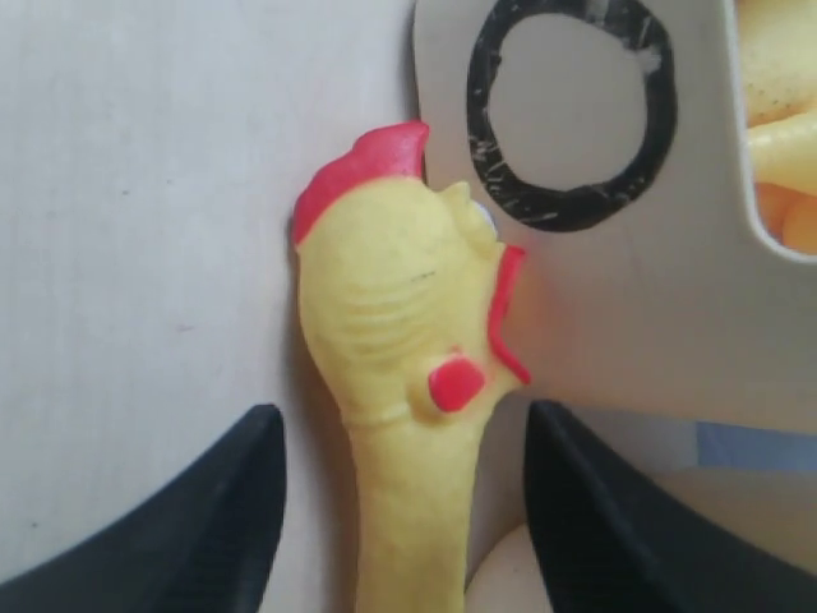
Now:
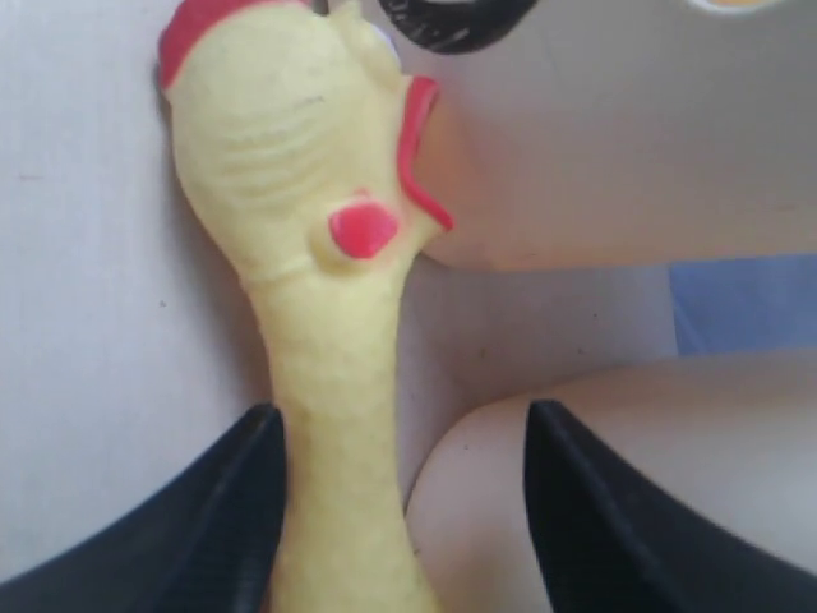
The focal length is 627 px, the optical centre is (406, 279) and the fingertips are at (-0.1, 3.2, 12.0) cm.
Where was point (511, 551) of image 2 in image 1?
out of view
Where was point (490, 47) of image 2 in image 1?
[577, 232]
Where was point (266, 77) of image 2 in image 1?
[388, 252]
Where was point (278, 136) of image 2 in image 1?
[395, 304]
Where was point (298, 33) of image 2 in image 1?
[417, 214]
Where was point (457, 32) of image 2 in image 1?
[547, 213]
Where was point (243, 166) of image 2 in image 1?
[362, 328]
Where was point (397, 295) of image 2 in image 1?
[478, 442]
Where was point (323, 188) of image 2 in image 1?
[424, 346]
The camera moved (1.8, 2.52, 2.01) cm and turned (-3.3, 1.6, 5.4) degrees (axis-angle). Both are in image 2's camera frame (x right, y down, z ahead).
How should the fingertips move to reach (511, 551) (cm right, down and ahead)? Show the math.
In image 1: out of view, so can't triangulate
Depth ≈ 13.5 cm
Right of the camera = (x − centre x) × depth / focal length = (511 − 406) × 13.5 / 627 = 2.3 cm
Down from the camera = (y − centre y) × depth / focal length = (551 − 279) × 13.5 / 627 = 5.9 cm
From the fingertips = (right, down, depth) − fingertips = (2.3, 5.9, 13.5) − (-0.1, 3.2, 12.0) = (2.4, 2.7, 1.5) cm
Is that point where the fingertips would close? no
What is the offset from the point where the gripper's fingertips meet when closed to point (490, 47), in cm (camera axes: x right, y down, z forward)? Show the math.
In image 1: (577, 232)
Lens distortion: small
Corrected for the turn = (577, 232) rotated by (3.3, -1.6, -5.4) degrees = (553, 181)
Parallax in y = 181 − 47 = 134 px
Pixels from centre = 181 − 279 = -98 px
Depth = (focal length × move down − pixels from centre × move ahead) / parallax = (627 × 2.52 − (-98) × 2.01) / 134 = (1580.04 − (-196.98)) / 134 = 1777.02 / 134 = 13.3 cm
Right of the camera = (x − centre x) × depth / focal length = (490 − 406) × 13.3 / 627 = 1.8 cm
Down from the camera = (y − centre y) × depth / focal length = (47 − 279) × 13.3 / 627 = -4.9 cm
From the fingertips = (right, down, depth) − fingertips = (1.8, -4.9, 13.3) − (-0.1, 3.2, 12.0) = (1.9, -8.1, 1.3) cm
Is that point where the fingertips would close? no
